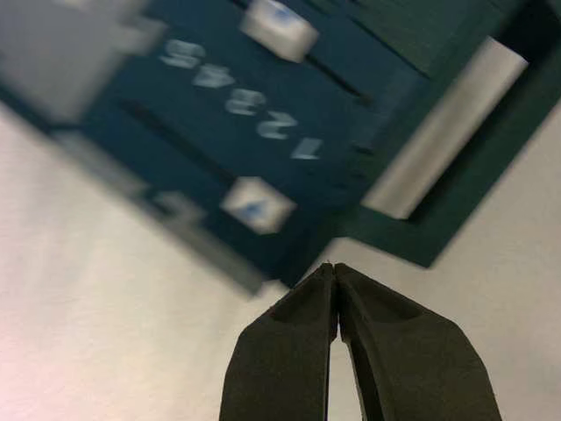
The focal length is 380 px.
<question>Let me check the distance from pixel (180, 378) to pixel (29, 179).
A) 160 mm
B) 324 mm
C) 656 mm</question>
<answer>A</answer>
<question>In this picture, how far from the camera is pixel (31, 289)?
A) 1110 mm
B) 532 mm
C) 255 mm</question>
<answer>C</answer>
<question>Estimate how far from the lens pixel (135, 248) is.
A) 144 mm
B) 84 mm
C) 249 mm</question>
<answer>C</answer>
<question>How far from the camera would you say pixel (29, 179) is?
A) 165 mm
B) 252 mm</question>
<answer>B</answer>
